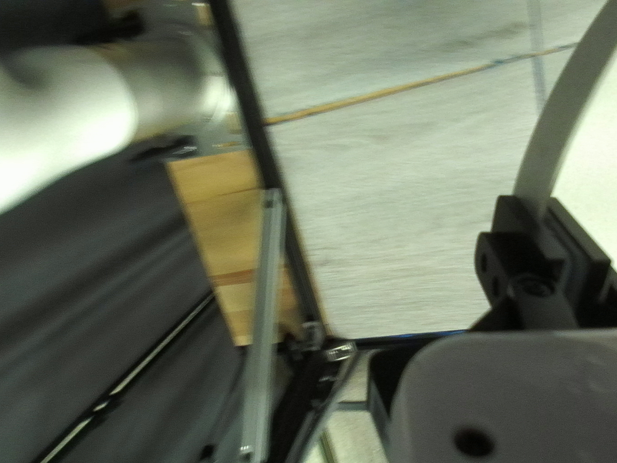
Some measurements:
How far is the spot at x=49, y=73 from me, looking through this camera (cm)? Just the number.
32.8
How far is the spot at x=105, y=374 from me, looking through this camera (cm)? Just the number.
59.8
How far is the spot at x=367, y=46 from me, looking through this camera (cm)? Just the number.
46.9
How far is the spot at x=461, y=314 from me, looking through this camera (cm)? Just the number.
56.8
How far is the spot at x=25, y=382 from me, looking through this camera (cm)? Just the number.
52.0
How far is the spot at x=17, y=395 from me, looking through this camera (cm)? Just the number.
51.1
